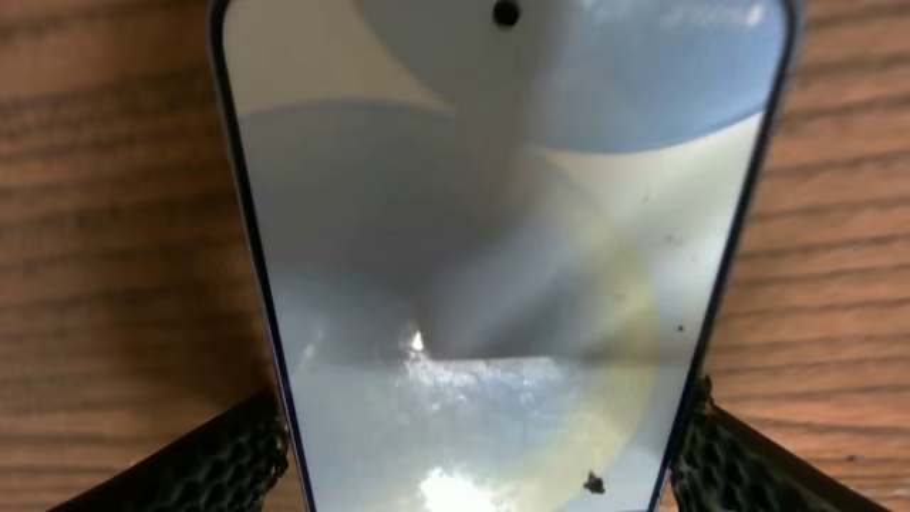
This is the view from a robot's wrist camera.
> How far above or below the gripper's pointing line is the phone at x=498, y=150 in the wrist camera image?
up 5.6 centimetres
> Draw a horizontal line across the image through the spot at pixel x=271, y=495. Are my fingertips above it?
yes
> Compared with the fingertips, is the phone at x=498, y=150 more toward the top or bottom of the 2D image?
top
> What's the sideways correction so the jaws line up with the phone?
right 0.7 centimetres
